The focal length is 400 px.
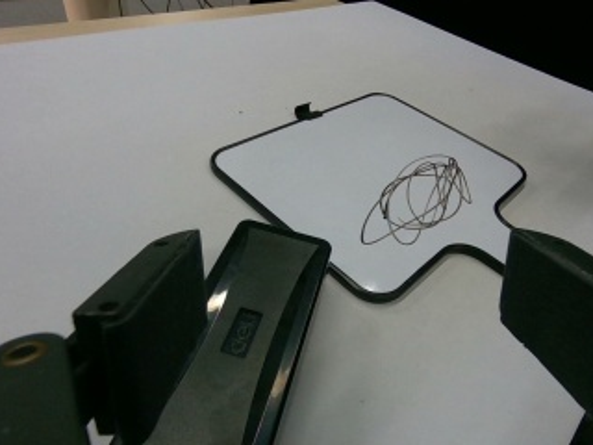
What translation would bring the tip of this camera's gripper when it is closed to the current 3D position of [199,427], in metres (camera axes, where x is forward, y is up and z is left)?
(0.023, -0.061, 0.049)

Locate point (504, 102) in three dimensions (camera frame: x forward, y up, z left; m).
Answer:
(0.430, 0.133, -0.232)

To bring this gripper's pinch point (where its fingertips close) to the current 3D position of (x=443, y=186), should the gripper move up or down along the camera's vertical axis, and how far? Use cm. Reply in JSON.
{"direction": "up", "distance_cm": 3.4}

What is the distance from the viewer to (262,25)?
1.652 ft

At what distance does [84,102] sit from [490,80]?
0.438 m

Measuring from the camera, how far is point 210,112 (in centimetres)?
33.4

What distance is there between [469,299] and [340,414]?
0.335 feet

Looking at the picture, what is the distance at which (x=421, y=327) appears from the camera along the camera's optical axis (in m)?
0.203

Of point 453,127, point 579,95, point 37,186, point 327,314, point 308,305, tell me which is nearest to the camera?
point 308,305

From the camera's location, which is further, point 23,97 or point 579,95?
point 579,95

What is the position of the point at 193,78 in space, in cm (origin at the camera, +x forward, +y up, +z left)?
(37.4, 13.2, 9.3)

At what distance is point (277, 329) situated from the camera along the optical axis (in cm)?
16.5

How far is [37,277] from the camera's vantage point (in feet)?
0.665

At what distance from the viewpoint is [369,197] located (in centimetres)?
26.9

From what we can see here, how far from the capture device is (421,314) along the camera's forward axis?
210 mm

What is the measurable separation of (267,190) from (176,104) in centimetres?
13.2

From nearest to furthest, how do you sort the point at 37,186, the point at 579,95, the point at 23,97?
the point at 37,186 → the point at 23,97 → the point at 579,95

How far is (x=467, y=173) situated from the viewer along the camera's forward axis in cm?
30.5

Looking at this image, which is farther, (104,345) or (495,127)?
(495,127)

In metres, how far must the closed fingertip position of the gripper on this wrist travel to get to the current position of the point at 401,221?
0.151

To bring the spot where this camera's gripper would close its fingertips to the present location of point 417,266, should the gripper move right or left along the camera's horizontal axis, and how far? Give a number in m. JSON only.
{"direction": "right", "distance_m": 0.053}

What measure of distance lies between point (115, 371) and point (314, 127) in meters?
0.287

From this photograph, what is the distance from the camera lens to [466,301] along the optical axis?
0.718ft

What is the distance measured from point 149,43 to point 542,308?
0.443 m

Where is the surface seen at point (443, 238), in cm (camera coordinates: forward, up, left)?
(24.8, -1.0, -9.3)

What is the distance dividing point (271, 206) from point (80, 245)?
0.106m

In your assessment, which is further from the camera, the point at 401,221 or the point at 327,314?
the point at 401,221
